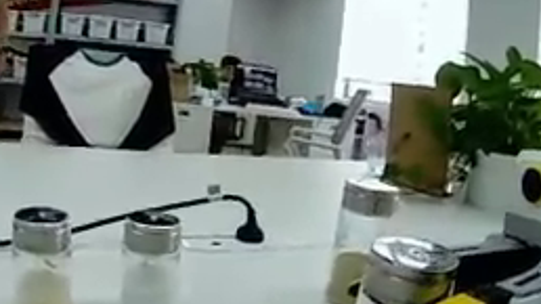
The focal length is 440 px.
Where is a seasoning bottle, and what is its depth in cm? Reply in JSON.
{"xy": [149, 292], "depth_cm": 32.2}
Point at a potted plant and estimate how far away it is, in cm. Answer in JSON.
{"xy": [508, 110], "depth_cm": 77.2}
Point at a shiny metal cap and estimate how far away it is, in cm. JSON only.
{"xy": [409, 273], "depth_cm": 20.3}
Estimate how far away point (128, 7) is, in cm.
483.3
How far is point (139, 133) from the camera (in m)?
1.260
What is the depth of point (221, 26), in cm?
508.3
